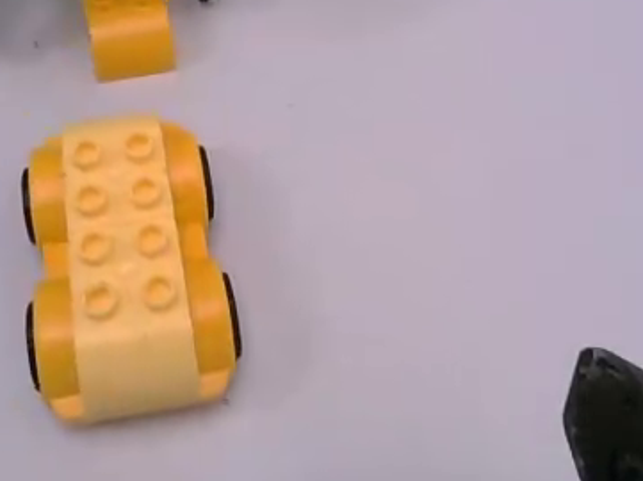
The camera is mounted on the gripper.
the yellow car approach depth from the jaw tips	7.8 cm
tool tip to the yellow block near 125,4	20.5 cm
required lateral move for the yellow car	left
